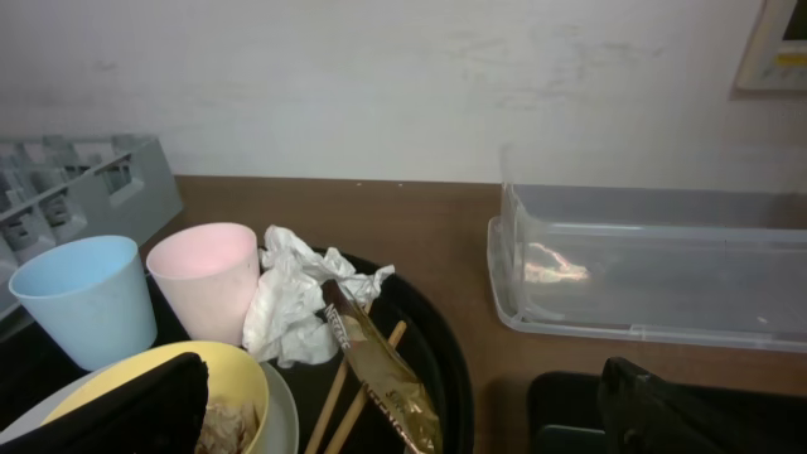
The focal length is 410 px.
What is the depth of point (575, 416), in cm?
25.8
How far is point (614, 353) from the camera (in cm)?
31.9
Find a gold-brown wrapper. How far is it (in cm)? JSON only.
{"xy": [394, 385], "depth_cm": 26.5}
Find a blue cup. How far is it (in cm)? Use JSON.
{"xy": [63, 300], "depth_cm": 26.1}
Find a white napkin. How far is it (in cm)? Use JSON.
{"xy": [286, 334], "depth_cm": 31.3}
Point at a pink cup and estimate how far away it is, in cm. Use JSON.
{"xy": [203, 260], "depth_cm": 33.5}
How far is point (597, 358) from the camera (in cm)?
31.7
